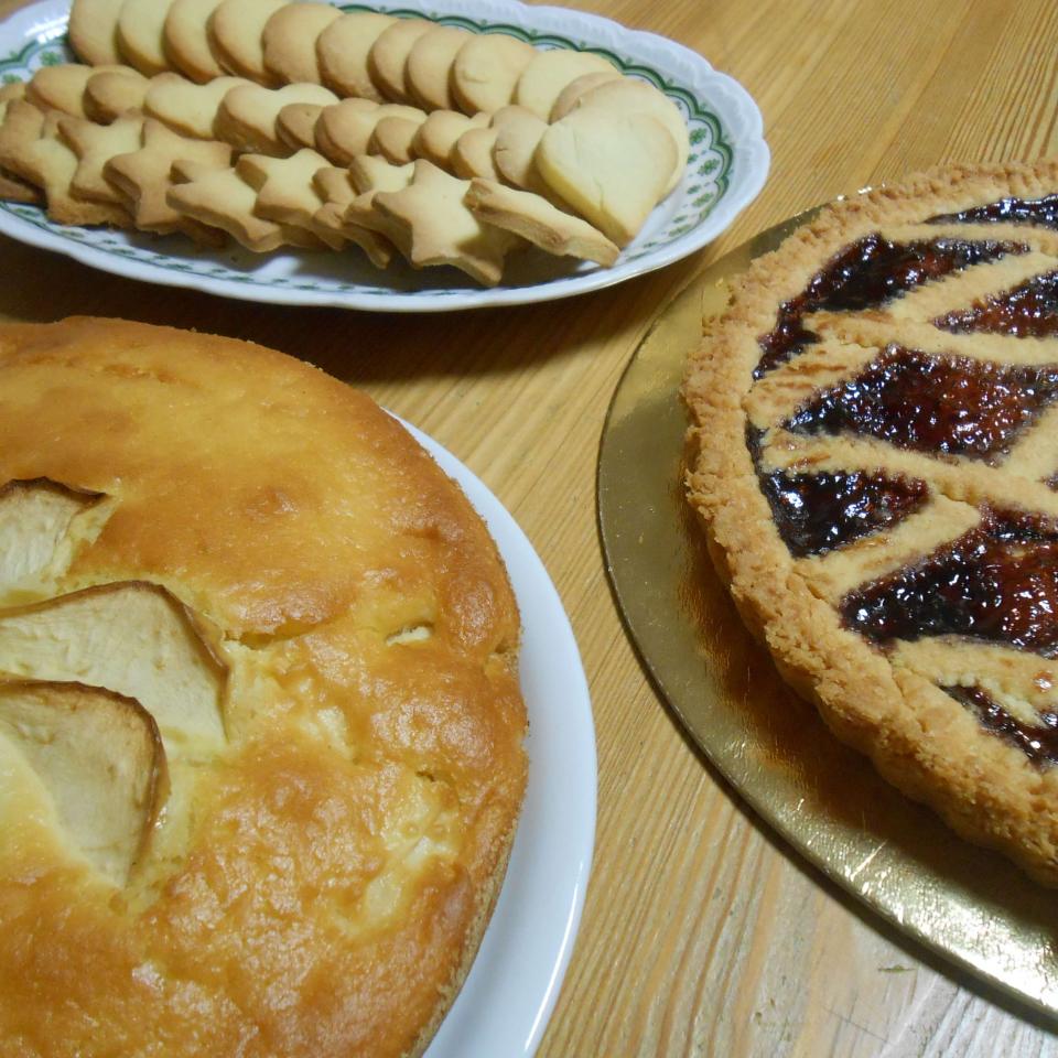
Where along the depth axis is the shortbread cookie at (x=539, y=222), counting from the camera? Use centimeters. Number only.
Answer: 49.6
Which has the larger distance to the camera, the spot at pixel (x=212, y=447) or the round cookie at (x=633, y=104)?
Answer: round cookie at (x=633, y=104)
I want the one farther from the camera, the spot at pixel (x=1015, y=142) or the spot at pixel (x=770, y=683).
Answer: spot at pixel (x=1015, y=142)
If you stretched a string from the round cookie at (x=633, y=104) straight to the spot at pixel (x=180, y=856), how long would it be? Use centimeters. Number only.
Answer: 35.4
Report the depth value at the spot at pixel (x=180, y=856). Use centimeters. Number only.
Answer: 34.0
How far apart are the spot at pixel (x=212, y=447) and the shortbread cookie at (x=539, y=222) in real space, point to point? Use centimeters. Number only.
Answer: 16.5
